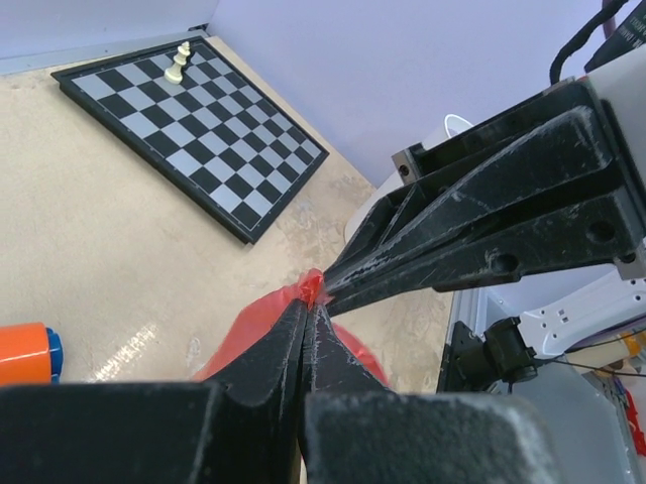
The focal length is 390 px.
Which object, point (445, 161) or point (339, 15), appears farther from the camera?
point (339, 15)

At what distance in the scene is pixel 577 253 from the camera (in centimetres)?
14.0

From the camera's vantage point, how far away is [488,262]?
15.2cm

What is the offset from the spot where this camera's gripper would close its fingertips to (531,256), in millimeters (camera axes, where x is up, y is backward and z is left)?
(20, 1, -84)

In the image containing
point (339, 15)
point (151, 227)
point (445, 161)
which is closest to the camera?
point (445, 161)

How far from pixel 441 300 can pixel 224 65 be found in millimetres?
599

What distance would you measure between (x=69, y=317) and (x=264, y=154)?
1.230ft

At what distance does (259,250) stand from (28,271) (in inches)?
10.29

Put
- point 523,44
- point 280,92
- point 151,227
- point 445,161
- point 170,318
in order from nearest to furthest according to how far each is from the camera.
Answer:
point 445,161, point 170,318, point 151,227, point 523,44, point 280,92

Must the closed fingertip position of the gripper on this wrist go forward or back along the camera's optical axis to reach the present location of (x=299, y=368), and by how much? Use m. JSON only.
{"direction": "back", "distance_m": 0.061}

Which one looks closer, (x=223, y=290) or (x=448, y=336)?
(x=223, y=290)

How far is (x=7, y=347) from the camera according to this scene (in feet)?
0.91

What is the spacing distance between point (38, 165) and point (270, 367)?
18.20 inches

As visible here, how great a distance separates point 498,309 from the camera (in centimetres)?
87.6

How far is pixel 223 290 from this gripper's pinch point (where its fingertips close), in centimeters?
35.0

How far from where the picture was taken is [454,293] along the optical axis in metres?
0.80

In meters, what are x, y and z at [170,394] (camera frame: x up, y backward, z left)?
(-0.013, -0.033, 0.014)

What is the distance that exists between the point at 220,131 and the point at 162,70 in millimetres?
128

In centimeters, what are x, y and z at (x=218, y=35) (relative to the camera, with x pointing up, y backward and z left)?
(44.2, -82.2, 23.4)

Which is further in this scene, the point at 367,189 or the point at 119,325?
the point at 367,189

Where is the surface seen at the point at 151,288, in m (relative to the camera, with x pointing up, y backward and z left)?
(-0.047, -0.423, 0.192)

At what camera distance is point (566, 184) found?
14.2 cm

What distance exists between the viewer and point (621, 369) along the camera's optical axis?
39.12 inches

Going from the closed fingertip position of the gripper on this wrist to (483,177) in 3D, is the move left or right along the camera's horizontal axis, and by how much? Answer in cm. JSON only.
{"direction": "right", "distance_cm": 6.6}

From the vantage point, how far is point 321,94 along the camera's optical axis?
0.81 metres

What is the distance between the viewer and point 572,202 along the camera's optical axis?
140 millimetres

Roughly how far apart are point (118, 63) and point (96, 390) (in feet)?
2.10
